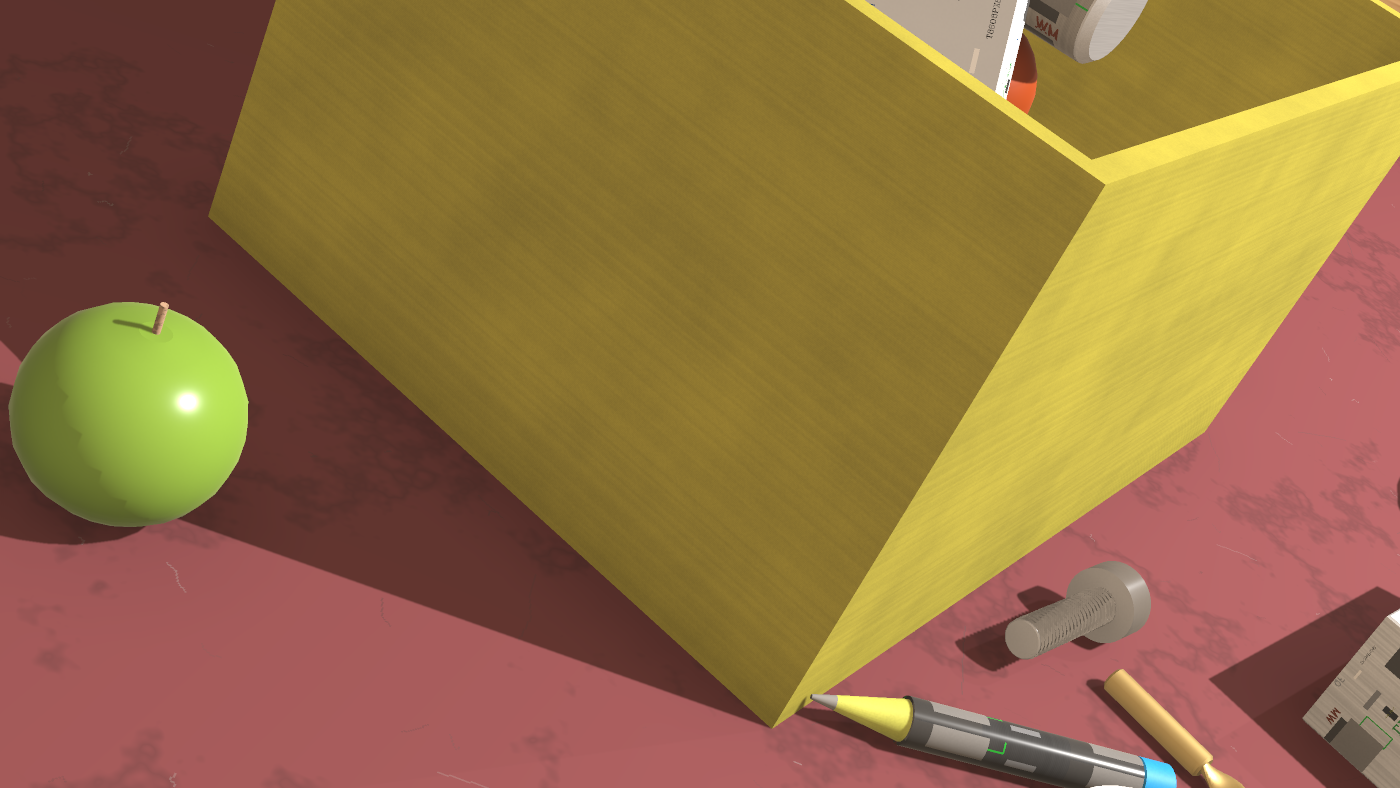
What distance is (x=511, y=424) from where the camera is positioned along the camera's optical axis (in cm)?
64.9

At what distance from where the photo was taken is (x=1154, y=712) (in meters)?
0.69

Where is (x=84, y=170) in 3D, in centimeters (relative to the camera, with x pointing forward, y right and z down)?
(70.8, -23.7, -8.6)

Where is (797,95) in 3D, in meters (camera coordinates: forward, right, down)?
(0.550, 0.029, -0.089)

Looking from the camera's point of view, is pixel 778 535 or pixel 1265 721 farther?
pixel 1265 721

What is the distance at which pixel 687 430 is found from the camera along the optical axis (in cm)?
60.4

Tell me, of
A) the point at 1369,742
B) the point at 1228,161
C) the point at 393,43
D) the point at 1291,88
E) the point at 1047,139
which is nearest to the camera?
the point at 1047,139

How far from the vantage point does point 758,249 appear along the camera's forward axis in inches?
22.48

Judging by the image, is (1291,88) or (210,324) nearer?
(210,324)

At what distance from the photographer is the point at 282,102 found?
2.226ft

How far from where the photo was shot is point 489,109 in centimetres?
62.1

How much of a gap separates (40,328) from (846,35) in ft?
0.96

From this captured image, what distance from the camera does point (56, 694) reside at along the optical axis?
0.50m

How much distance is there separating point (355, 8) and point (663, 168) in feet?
0.46

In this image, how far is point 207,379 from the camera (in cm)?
54.1

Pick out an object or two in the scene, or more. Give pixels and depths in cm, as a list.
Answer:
- marker (999,743): 63.2 cm

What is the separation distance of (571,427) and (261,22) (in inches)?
13.27

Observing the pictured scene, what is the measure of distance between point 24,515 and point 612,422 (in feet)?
0.62
